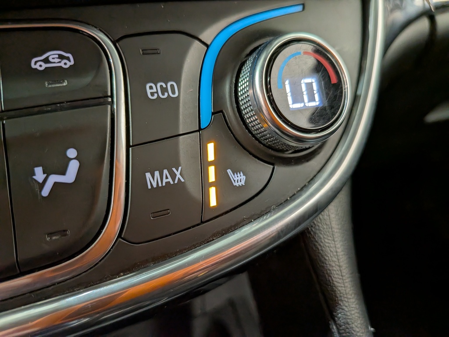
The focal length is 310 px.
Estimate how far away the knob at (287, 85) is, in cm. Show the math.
Opposite edges: (293, 33), (293, 151)
Actual size ~ 4.3 cm
Size in pixels = 151 - 33 = 118 px
Distance from the camera = focal length * actual size / size in pixels = 310 * 4.3 / 118 = 11.3 cm
